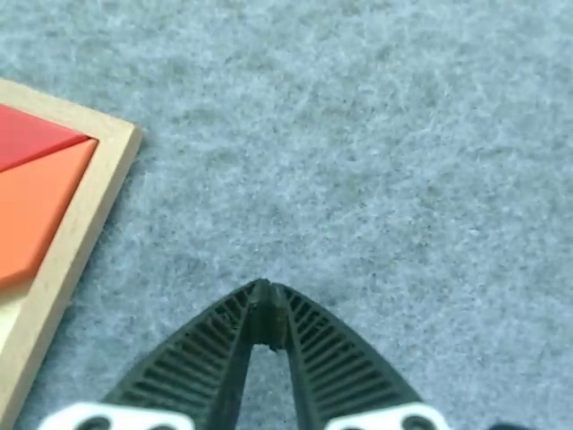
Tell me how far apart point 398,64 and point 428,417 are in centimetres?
12.3

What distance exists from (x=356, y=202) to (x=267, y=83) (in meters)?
0.06

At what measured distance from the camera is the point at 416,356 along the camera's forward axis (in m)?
0.14

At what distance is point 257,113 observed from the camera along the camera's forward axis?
0.15m

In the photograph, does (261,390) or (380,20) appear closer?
(261,390)

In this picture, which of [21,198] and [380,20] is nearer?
[21,198]

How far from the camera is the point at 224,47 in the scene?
0.508 feet

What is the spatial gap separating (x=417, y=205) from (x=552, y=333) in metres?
0.06

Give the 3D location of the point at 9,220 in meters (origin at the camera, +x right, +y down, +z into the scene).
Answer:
(-0.094, 0.002, 0.133)

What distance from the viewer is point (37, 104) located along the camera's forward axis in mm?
142

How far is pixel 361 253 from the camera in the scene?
0.14 m

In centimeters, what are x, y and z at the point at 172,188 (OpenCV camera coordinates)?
(-4.5, -1.0, 14.5)

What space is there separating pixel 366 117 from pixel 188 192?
70 millimetres

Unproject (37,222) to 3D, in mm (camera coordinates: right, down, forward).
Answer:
(-85, 2, 133)

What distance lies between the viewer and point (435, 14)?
0.515 feet

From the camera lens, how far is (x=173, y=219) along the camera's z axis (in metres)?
0.14

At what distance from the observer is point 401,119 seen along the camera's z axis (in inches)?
5.87

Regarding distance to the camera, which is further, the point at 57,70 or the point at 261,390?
the point at 57,70

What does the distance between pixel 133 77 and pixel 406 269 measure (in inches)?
4.82

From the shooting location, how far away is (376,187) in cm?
14.5

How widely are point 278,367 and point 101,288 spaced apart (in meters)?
0.07
